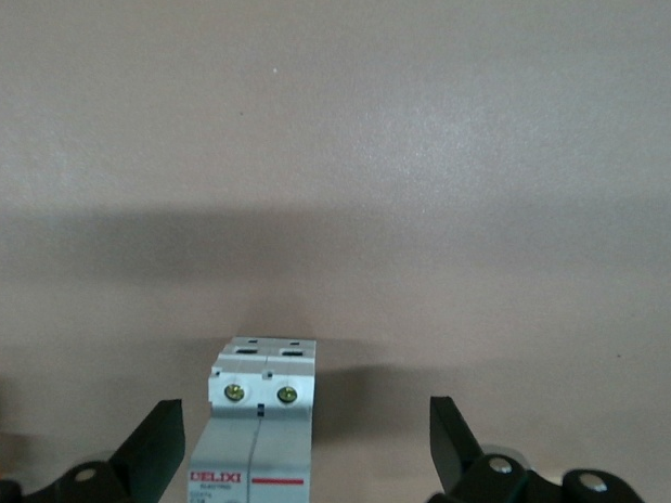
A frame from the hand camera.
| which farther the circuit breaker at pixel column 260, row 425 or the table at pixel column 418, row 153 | the table |
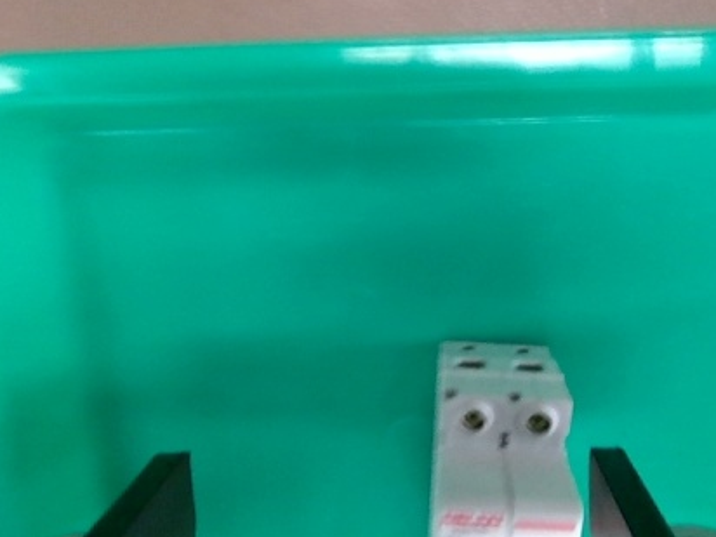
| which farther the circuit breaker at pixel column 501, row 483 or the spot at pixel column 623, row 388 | the spot at pixel column 623, row 388 |
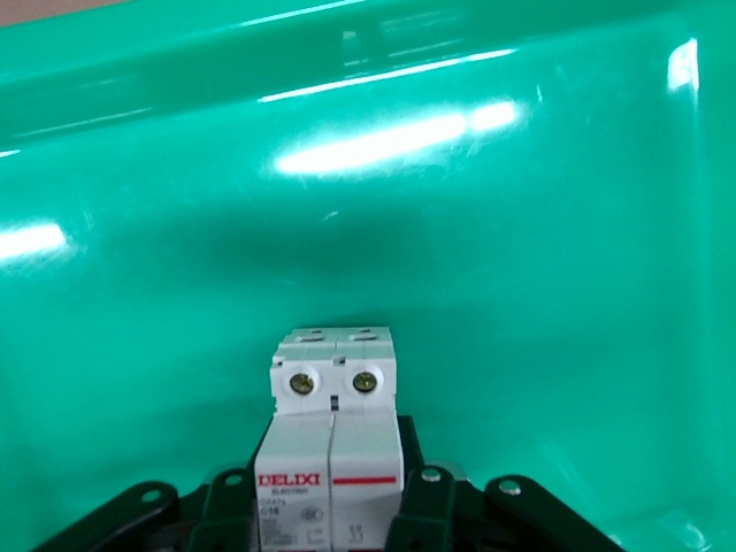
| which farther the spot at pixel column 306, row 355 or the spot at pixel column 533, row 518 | the spot at pixel column 306, row 355 |
